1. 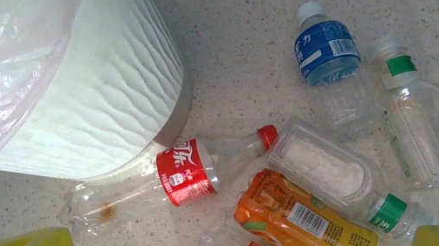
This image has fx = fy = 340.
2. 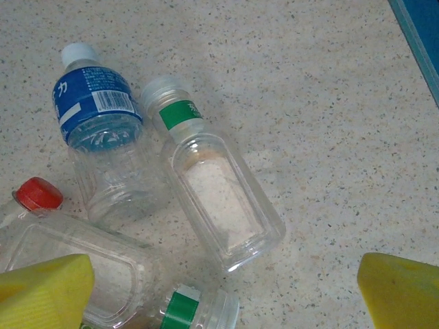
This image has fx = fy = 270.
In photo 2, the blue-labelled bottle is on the left.
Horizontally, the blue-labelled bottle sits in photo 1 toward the right.
